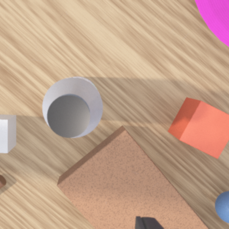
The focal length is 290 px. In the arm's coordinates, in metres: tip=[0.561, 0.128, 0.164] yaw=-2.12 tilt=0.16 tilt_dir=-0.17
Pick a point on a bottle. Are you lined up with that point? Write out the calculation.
Bottle: at (72, 107)
Going straight down, the gripper lands at: (75, 122)
Offset right in the picture ≈ 0.006 m
Offset up in the picture ≈ 0.038 m
Picture right, in the arm's axes = (cos(yaw), sin(yaw)) = (cos(-2.12), sin(-2.12)) = (-0.522, -0.853)
Picture up, in the arm's axes = (-sin(yaw), cos(yaw)) = (0.853, -0.522)
Move = offset right × picture right + offset up × picture up = 0.006 × (-0.522, -0.853) + 0.038 × (0.853, -0.522) = (0.029, -0.025) m
Target = tip + move = (0.561, 0.128) + (0.029, -0.025) = (0.590, 0.103) m
Length of the move = √(0.029² + (-0.025)²) = 0.038 m
Lined up (within 0.02 m)? 0.038 ≥ 0.02, so no
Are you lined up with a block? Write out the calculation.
Block: at (203, 127)
Going straight down, the gripper lands at: (75, 122)
Offset right in the picture ≈ 0.144 m
Offset up in the picture ≈ 0.005 m
Picture right, in the arm's axes = (cos(yaw), sin(yaw)) = (cos(-2.12), sin(-2.12)) = (-0.522, -0.853)
Picture up, in the arm's axes = (-sin(yaw), cos(yaw)) = (0.853, -0.522)
Move = offset right × picture right + offset up × picture up = 0.144 × (-0.522, -0.853) + 0.005 × (0.853, -0.522) = (-0.071, -0.125) m
Target = tip + move = (0.561, 0.128) + (-0.071, -0.125) = (0.490, 0.003) m
Length of the move = √((-0.071)² + (-0.125)²) = 0.144 m
Lined up (within 0.02 m)? 0.144 ≥ 0.02, so no
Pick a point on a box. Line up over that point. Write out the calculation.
Box: at (125, 188)
Going straight down, the gripper lands at: (75, 122)
Offset right in the picture ≈ 0.063 m
Offset up in the picture ≈ -0.074 m
Picture right, in the arm's axes = (cos(yaw), sin(yaw)) = (cos(-2.12), sin(-2.12)) = (-0.522, -0.853)
Picture up, in the arm's axes = (-sin(yaw), cos(yaw)) = (0.853, -0.522)
Move = offset right × picture right + offset up × picture up = 0.063 × (-0.522, -0.853) + (-0.074) × (0.853, -0.522) = (-0.096, -0.015) m
Target = tip + move = (0.561, 0.128) + (-0.096, -0.015) = (0.465, 0.113) m
Length of the move = √((-0.096)² + (-0.015)²) = 0.097 m
Lined up to begin with (within 0.02 m)? 0.097 ≥ 0.02, so no
